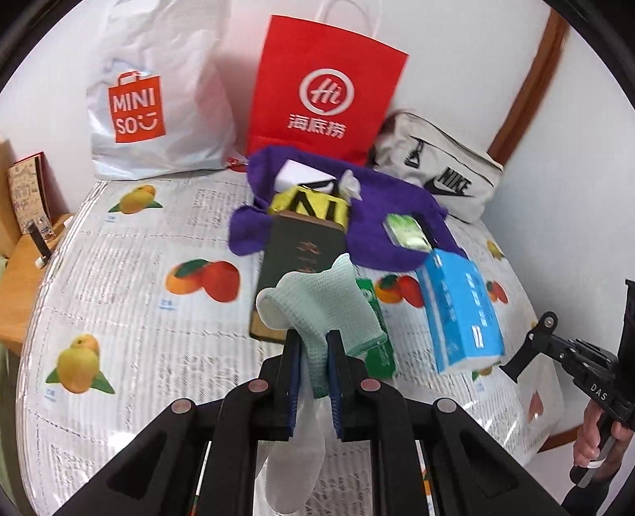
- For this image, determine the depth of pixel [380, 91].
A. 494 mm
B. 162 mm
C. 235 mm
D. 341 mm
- D. 341 mm
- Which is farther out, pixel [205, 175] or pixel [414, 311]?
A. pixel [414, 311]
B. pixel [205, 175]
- B. pixel [205, 175]
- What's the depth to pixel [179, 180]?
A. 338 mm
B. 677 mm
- A. 338 mm
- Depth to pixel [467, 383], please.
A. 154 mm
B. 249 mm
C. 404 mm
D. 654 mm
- B. 249 mm
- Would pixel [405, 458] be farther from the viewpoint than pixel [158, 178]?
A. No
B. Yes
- A. No
